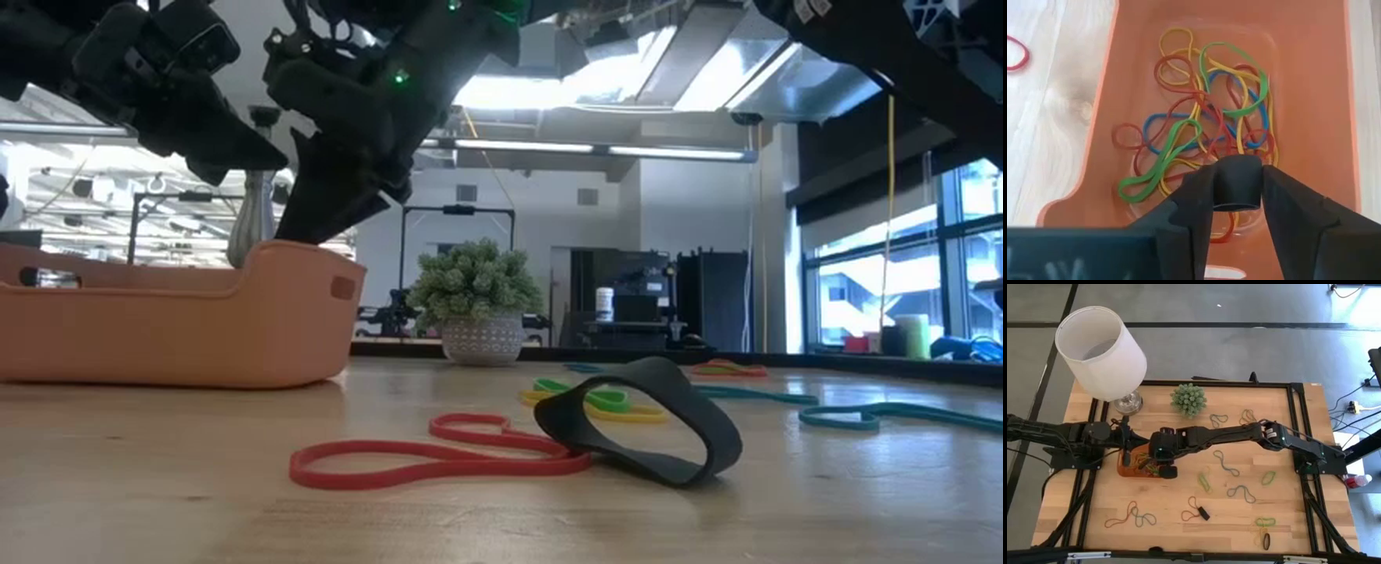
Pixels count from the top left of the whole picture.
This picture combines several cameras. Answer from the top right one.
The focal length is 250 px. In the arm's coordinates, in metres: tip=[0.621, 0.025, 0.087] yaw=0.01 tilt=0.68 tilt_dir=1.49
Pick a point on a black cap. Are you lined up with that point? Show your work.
Black cap: pixel (1237, 175)
Going straight down, the gripper lands at: (1233, 183)
Error right in the image ~ -0.001 m
Error up in the image ~ 0.001 m
Image right, in the arm's axes = (cos(yaw), sin(yaw)) = (cos(0.01), sin(0.01)) = (1.000, 0.010)
Image up, in the arm's axes = (-sin(yaw), cos(yaw)) = (-0.010, 1.000)
Move = error right * image right + error up * image up = -0.001 * (1.000, 0.010) + 0.001 * (-0.010, 1.000) = (-0.001, 0.001) m
Target = tip + move = (0.621, 0.025) + (-0.001, 0.001) = (0.620, 0.026) m
Length of the move = sqrt((-0.001)**2 + 0.001**2) = 0.001 m
Lined up (within 0.02 m)? 0.001 < 0.02, so yes
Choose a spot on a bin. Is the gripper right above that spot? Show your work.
Bin: pixel (1101, 117)
Going straight down, the gripper lands at: (1233, 183)
Error right in the image ~ -0.075 m
Error up in the image ~ 0.045 m
Image right, in the arm's axes = (cos(yaw), sin(yaw)) = (cos(0.01), sin(0.01)) = (1.000, 0.010)
Image up, in the arm's axes = (-sin(yaw), cos(yaw)) = (-0.010, 1.000)
Move = error right * image right + error up * image up = -0.075 * (1.000, 0.010) + 0.045 * (-0.010, 1.000) = (-0.075, 0.044) m
Target = tip + move = (0.621, 0.025) + (-0.075, 0.044) = (0.546, 0.069) m
Length of the move = sqrt((-0.075)**2 + 0.044**2) = 0.087 m
Lined up (within 0.02 m)? 0.087 >= 0.02, so no
